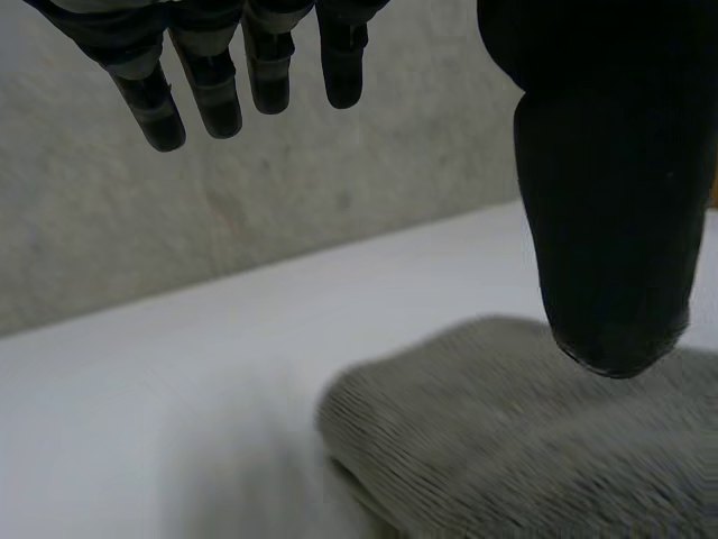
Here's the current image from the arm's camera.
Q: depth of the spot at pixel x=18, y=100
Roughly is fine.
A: 0.51 m
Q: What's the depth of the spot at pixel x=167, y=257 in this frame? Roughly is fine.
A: 0.61 m
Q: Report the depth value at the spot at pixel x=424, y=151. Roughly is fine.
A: 0.75 m
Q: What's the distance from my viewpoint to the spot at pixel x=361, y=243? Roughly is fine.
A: 0.71 m
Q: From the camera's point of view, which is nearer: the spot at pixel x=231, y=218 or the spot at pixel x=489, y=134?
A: the spot at pixel x=231, y=218
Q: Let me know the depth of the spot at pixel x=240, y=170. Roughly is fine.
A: 0.63 m
